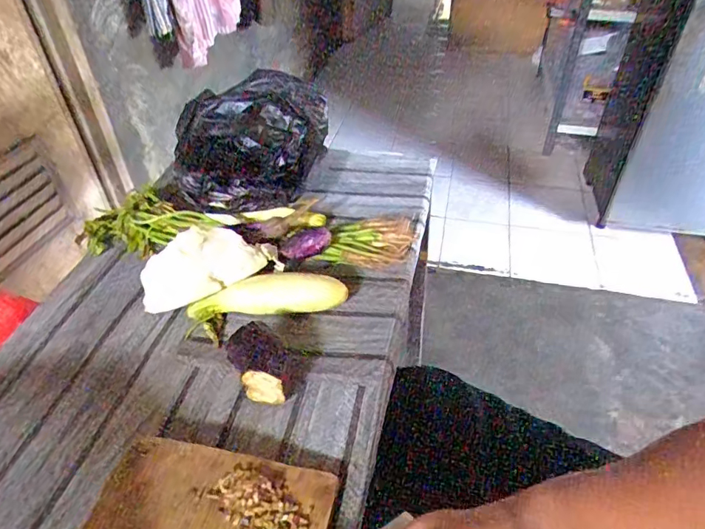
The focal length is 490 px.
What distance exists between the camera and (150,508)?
37.2 centimetres

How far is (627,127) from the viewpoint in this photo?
1.641 m

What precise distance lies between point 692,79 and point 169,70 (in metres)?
1.365

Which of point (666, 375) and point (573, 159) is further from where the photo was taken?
point (573, 159)

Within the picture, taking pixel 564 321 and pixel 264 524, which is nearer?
pixel 264 524

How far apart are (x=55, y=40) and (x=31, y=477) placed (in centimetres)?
103.6

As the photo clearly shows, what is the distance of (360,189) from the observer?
69.8 cm

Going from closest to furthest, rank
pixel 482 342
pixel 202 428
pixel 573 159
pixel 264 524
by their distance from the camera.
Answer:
pixel 264 524, pixel 202 428, pixel 482 342, pixel 573 159

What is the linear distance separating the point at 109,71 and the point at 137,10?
0.163 metres

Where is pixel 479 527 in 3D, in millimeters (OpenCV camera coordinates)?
(78, 161, 301)

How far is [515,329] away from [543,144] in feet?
3.421

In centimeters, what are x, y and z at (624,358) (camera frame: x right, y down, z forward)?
(76.0, 26.3, 137.4)

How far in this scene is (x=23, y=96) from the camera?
3.566 feet

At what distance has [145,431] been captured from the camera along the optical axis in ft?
1.442

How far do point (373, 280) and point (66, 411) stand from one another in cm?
32.9

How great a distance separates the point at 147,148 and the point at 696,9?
1421 mm

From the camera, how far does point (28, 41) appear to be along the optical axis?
1062mm

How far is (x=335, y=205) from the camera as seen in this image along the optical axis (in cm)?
66.7

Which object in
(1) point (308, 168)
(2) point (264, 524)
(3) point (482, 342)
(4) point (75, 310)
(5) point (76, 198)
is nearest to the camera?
(2) point (264, 524)

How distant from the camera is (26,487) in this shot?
15.97 inches

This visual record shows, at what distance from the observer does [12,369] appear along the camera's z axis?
48.5cm

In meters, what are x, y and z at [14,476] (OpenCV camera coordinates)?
(-0.284, 0.178, 0.414)

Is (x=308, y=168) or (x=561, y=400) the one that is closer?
(x=308, y=168)
